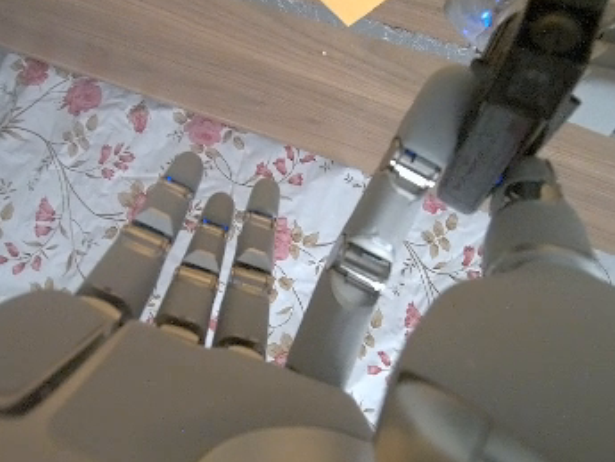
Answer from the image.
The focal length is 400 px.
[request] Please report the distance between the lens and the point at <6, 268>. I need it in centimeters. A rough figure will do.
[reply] about 57 cm
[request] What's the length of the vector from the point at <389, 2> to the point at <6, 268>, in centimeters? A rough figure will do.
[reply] about 61 cm
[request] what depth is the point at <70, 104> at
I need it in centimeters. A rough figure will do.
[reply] about 63 cm
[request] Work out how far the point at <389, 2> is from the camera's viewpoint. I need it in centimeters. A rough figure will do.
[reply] about 34 cm
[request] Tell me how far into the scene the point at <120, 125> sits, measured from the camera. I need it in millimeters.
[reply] about 626 mm
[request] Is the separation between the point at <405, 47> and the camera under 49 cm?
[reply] yes
